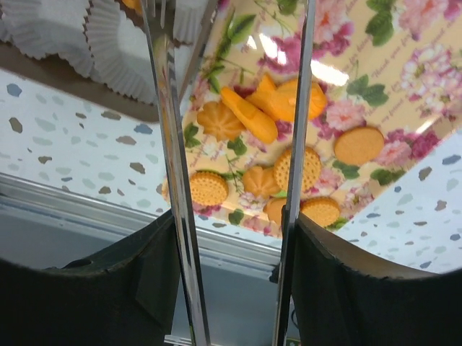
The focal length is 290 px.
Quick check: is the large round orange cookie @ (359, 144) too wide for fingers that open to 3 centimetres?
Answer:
yes
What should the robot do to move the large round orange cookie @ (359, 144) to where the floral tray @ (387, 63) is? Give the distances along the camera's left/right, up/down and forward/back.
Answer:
right: 0 centimetres; up: 6 centimetres; back: 5 centimetres
